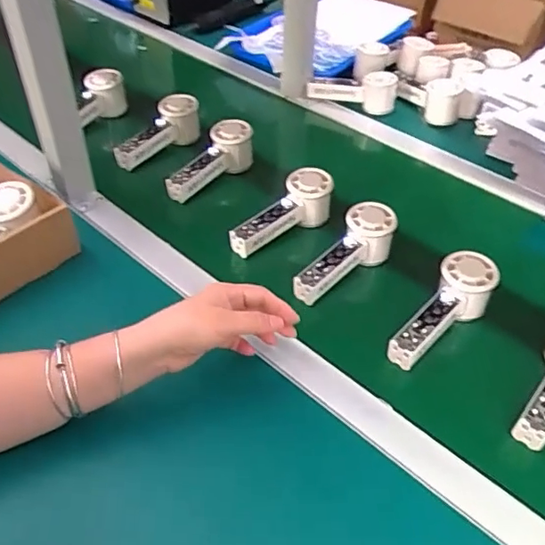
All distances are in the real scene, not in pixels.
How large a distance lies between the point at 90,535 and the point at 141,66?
0.982 meters

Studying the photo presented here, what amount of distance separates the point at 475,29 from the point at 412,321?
2.196m

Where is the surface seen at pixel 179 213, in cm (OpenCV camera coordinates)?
(-14.0, -8.9, 82.9)

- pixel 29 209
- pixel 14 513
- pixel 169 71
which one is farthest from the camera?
pixel 169 71

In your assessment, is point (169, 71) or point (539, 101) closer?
point (539, 101)

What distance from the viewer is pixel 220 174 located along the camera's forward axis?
0.790 m

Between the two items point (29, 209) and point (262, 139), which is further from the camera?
point (262, 139)

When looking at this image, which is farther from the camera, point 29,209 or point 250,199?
point 250,199

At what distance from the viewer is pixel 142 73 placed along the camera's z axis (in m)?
1.180

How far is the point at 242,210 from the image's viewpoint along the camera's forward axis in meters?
0.807

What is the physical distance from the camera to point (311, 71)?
963 millimetres

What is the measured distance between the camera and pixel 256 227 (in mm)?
665

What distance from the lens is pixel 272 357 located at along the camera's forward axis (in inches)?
21.58

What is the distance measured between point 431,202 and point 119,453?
0.631 metres

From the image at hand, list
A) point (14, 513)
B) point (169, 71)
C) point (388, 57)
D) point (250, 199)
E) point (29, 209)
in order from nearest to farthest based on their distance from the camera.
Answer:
1. point (14, 513)
2. point (29, 209)
3. point (250, 199)
4. point (388, 57)
5. point (169, 71)

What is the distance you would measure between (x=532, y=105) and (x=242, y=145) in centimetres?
42.4

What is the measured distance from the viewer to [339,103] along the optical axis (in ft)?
3.123

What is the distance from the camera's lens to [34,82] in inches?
24.93

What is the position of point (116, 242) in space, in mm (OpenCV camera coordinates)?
(-195, -37, 690)

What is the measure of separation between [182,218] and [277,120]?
298mm

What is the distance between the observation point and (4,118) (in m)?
0.915

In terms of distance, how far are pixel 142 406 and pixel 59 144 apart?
1.212ft

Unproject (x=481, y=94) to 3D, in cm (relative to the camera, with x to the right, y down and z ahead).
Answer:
(31.5, -26.8, 83.3)
